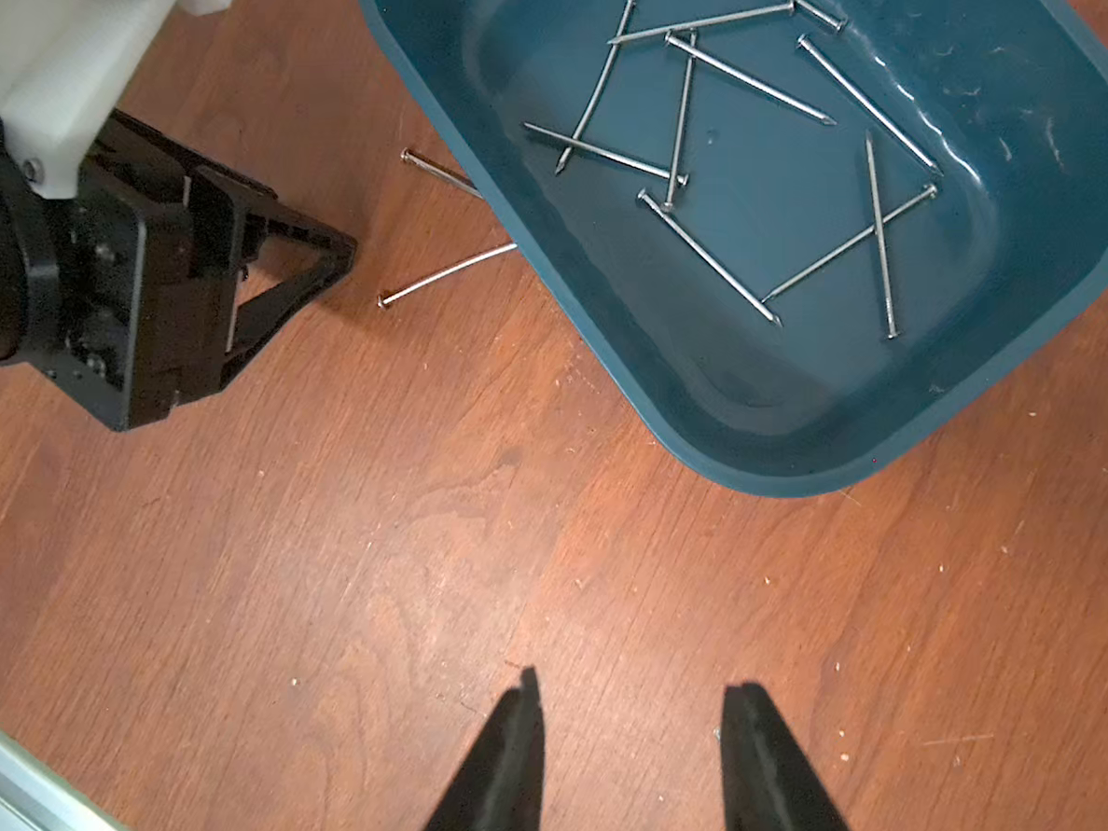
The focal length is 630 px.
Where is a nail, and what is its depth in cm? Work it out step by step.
Position in the image: (677, 42)
Edges: (665, 37), (835, 124)
Apparent span = sqrt((835 - 665)^2 + (124 - 37)^2) = 191 px
Actual span: about 7.5 cm
Depth = focal length * actual span / apparent span = 630 * 7.5 / 191 = 24.7 cm
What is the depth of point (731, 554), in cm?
24.2
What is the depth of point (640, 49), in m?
0.257
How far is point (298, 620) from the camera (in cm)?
26.0
